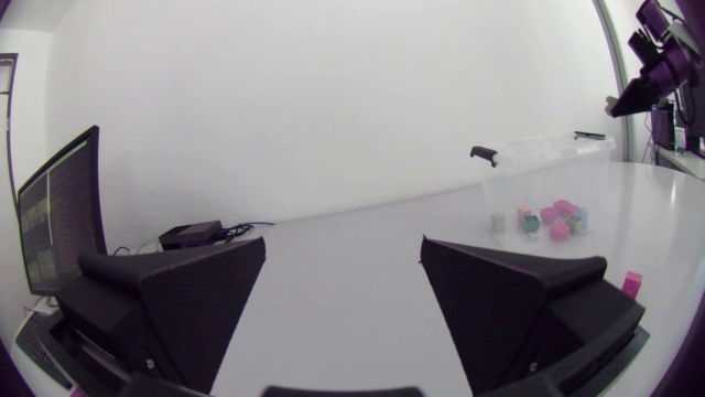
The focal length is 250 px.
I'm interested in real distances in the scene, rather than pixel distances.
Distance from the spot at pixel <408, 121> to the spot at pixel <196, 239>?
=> 30.5 in
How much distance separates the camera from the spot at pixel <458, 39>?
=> 26.6 in
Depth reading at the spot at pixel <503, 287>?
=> 2.0 in
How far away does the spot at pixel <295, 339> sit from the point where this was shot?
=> 11.4 in
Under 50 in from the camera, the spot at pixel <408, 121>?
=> yes
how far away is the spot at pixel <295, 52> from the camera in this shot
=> 28.1 in
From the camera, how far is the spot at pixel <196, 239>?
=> 27.4 in
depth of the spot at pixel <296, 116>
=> 29.8 in
